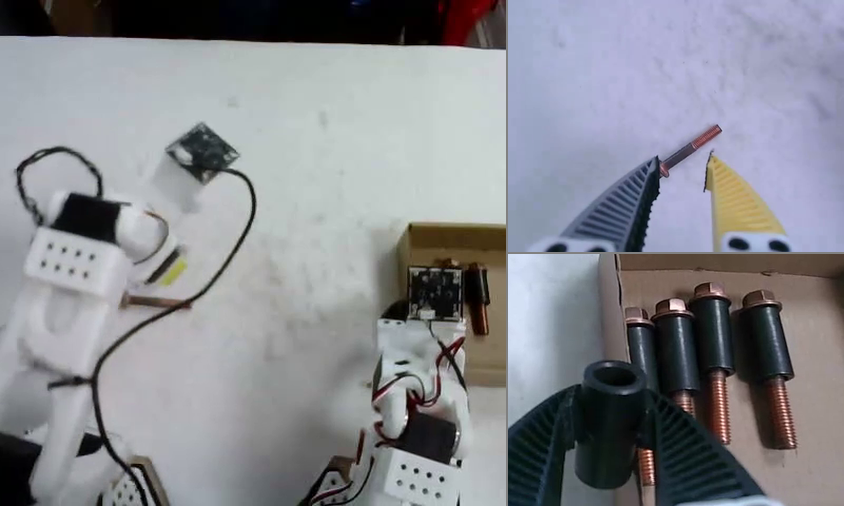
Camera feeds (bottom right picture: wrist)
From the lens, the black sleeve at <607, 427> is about 120 mm away.
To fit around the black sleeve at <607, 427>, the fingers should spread 21 mm.
